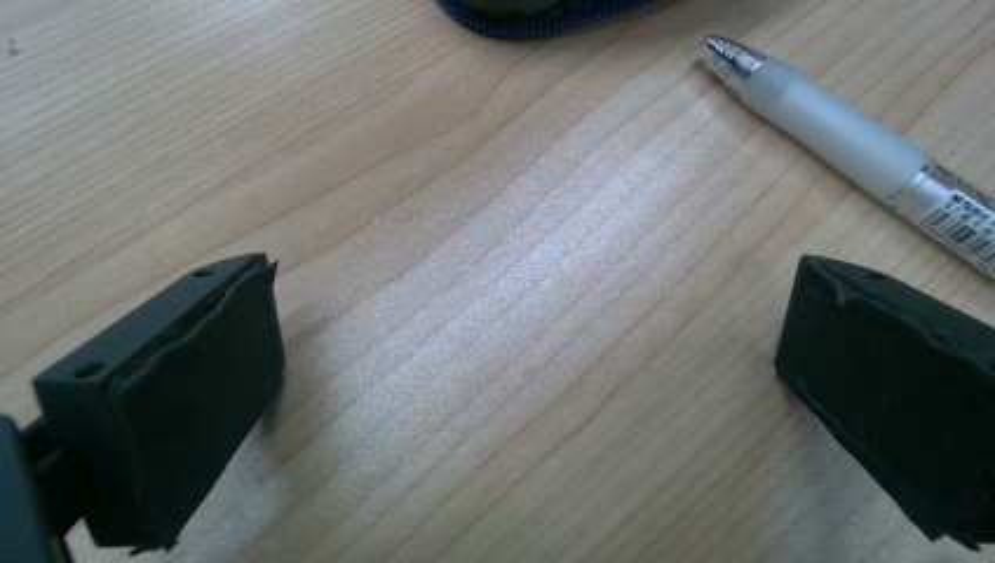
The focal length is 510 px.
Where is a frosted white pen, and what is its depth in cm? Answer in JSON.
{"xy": [885, 165], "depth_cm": 10.6}
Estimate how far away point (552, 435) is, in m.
0.093
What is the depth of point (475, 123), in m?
0.119
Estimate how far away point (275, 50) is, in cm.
12.7
